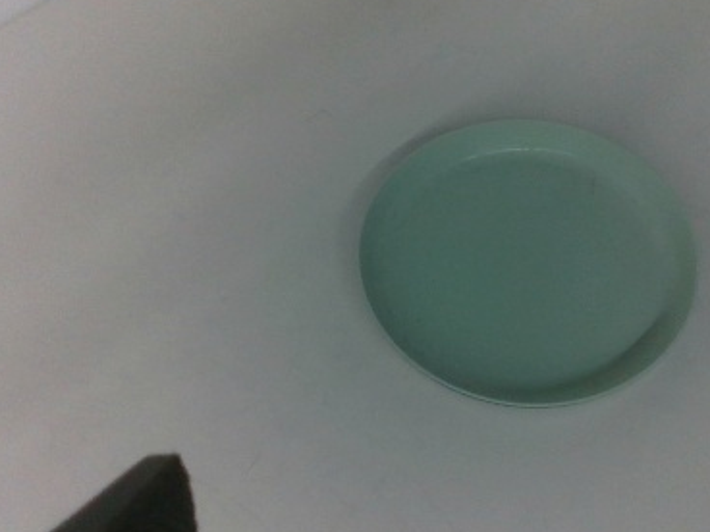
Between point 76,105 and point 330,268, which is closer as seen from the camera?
point 330,268

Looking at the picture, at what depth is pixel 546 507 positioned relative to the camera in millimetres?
416

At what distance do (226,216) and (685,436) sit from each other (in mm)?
293

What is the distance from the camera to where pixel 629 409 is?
0.44 metres

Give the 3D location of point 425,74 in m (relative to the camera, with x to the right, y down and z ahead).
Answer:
(0.047, -0.129, 0.588)

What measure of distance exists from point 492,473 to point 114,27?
41.8 centimetres

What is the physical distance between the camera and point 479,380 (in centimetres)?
45.4

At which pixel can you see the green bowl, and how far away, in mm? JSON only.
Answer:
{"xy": [529, 261], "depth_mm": 492}

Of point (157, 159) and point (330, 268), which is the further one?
point (157, 159)

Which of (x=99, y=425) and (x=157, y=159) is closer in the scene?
(x=99, y=425)

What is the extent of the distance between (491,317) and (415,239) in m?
0.07

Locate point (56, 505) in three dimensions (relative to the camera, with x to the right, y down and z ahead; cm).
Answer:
(-14.7, 12.0, 45.2)

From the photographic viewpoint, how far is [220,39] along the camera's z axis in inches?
24.66

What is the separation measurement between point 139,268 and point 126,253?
0.01m

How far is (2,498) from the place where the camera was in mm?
458

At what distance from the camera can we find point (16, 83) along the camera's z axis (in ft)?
2.04

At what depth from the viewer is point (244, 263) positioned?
519mm

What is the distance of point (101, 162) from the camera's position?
576 millimetres
